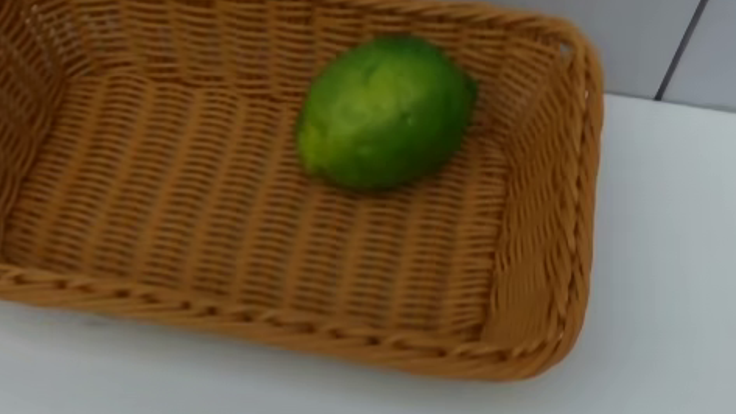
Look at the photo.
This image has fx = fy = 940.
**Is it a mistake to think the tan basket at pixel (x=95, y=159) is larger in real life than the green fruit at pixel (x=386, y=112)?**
No.

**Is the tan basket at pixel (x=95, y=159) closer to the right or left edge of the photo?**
Left.

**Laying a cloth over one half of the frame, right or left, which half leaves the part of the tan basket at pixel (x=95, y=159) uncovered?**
Right.

